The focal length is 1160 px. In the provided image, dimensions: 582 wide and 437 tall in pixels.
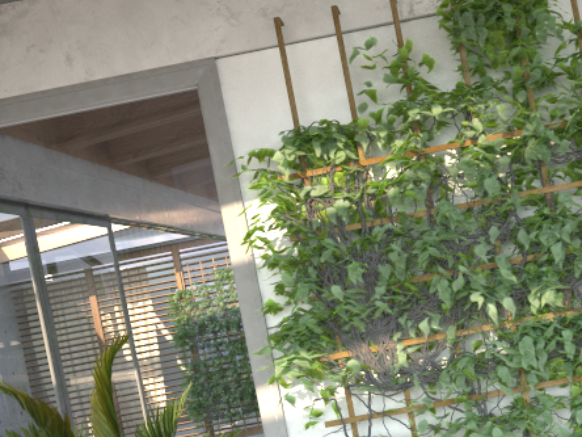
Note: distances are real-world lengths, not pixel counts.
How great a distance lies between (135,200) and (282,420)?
0.94 meters

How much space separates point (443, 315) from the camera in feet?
12.9

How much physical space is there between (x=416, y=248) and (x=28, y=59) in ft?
5.05

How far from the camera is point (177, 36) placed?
166 inches

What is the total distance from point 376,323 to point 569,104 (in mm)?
973

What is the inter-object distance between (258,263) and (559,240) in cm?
106

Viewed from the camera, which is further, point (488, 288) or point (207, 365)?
point (207, 365)

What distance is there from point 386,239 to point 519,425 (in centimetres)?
78

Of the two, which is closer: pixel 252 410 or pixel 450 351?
pixel 450 351

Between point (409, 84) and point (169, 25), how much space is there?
88 cm

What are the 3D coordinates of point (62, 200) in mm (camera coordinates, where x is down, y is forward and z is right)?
(-60, 4295, -811)

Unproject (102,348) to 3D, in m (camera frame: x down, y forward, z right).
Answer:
(0.47, 4.25, -0.67)

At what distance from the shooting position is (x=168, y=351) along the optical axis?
4217 mm

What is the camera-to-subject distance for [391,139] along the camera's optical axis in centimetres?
405

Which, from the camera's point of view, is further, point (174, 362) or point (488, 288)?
point (174, 362)

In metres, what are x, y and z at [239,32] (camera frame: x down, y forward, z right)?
(-0.64, 4.18, -0.17)

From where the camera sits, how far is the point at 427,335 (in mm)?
3835

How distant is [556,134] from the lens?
388 cm

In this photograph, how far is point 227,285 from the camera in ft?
13.8

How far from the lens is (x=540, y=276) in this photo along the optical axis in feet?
12.6

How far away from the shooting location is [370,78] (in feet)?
13.6
